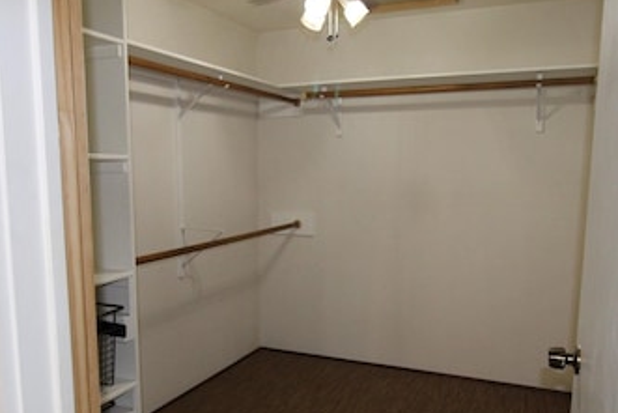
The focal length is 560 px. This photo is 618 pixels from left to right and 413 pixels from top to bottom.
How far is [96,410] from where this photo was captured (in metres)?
0.91

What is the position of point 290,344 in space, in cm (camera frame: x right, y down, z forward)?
(-15, 109, 431)

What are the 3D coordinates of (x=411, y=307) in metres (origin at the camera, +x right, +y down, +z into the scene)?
(0.72, 0.72, 3.92)

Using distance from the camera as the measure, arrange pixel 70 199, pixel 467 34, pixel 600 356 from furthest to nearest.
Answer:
pixel 467 34 > pixel 600 356 > pixel 70 199

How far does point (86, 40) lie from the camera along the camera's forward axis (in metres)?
1.96

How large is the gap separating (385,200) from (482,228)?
675mm

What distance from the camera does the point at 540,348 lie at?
3.58 meters

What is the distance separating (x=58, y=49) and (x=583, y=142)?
3282 mm

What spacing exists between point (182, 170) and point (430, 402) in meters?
2.09

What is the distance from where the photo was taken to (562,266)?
3.51m

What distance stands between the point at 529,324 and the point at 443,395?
72 centimetres

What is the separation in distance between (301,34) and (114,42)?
223 cm

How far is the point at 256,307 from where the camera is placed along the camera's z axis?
14.3 ft

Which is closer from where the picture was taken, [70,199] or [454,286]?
[70,199]

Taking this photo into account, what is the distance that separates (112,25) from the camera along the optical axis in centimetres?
203

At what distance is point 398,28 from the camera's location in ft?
12.5

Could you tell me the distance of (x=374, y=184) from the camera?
13.0ft

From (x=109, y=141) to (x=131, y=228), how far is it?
327 mm

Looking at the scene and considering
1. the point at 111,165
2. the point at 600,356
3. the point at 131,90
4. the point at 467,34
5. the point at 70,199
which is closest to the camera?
the point at 70,199

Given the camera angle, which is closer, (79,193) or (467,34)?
(79,193)

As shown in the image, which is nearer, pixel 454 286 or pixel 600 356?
pixel 600 356

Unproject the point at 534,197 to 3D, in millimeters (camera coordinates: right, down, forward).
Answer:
(1408, -44, 3570)

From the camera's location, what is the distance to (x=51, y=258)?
0.76 metres
